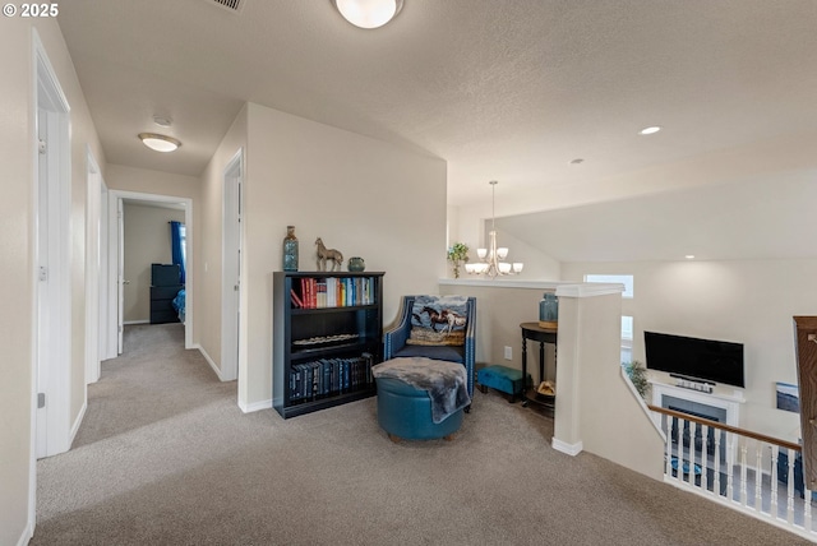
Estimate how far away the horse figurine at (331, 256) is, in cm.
303.7
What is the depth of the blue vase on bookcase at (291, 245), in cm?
281.2
